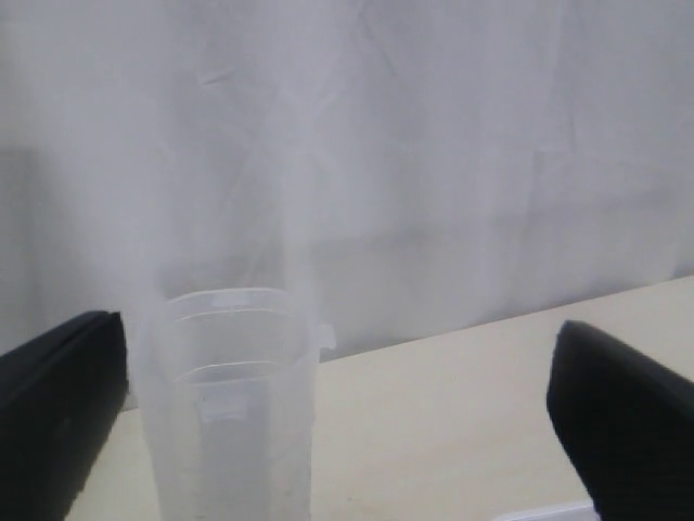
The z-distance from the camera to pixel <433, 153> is 19.1 in.
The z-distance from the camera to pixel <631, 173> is 23.6 in.
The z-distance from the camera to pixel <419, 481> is 14.5 in.
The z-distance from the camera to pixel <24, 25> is 12.3 in.
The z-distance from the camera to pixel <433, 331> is 21.6 in.
